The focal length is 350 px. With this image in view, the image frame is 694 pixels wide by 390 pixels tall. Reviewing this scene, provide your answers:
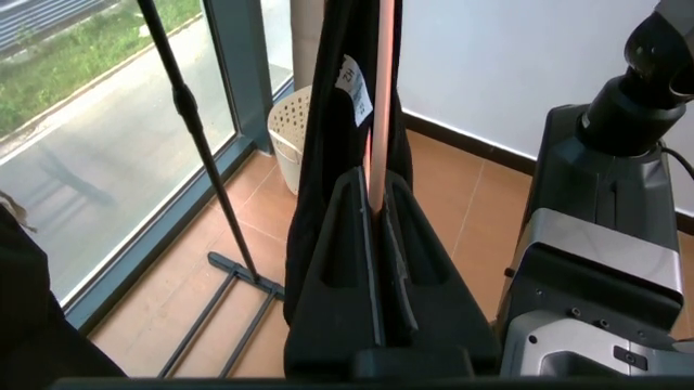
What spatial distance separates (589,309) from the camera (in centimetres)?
37.4

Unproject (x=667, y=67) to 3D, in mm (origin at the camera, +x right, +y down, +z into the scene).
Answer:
(335, -131, 363)

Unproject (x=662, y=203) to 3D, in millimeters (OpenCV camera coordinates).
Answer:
(382, 11, 418)

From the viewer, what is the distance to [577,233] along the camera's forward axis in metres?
0.396

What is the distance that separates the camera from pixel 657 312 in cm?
35.5

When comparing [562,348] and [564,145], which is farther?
[564,145]

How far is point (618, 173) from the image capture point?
0.443 m

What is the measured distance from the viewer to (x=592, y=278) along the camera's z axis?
37.4 centimetres

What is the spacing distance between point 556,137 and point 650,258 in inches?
7.93

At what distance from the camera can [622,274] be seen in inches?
14.38

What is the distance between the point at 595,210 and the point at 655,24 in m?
0.204

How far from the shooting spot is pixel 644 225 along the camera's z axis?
400 millimetres

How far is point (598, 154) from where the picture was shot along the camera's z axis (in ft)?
1.514

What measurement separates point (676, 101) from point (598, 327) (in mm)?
261

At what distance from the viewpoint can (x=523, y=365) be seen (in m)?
0.331

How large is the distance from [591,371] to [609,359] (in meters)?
0.022

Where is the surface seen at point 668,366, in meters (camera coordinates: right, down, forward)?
(0.295, 0.158, 0.318)

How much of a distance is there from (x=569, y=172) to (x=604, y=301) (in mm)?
168

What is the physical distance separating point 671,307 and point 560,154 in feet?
0.711
